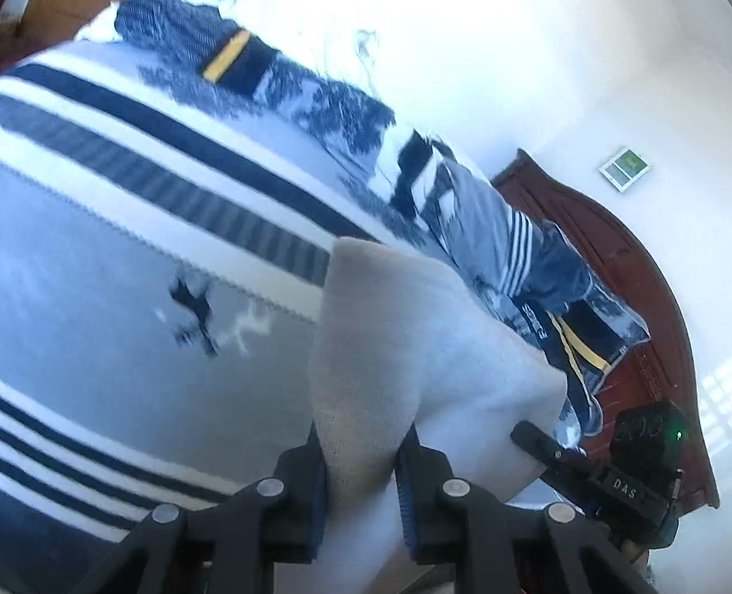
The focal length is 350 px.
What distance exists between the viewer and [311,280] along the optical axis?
0.555m

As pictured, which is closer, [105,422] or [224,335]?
[105,422]

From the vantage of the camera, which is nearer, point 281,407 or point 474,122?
point 281,407

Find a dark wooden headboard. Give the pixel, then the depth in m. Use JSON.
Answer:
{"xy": [644, 308], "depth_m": 1.239}

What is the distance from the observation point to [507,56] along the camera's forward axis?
155.3cm

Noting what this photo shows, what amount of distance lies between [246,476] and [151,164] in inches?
18.48

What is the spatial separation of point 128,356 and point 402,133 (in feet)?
3.195

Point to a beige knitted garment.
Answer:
[397, 358]

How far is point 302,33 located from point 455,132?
122.1cm

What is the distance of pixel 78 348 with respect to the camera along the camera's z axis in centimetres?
24.5

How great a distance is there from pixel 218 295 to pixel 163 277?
0.073m

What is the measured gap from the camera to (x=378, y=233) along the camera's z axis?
855 mm

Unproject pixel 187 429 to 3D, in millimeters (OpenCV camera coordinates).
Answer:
(-169, 121, 282)

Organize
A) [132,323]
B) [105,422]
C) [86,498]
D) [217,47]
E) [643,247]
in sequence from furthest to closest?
[643,247]
[217,47]
[132,323]
[105,422]
[86,498]

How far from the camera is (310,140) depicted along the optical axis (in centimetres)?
91.9

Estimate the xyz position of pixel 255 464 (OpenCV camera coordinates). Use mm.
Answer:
(-111, 166, 310)

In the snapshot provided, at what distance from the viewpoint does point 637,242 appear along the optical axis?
135.8 cm

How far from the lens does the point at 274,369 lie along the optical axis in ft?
1.307

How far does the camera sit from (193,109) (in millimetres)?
609
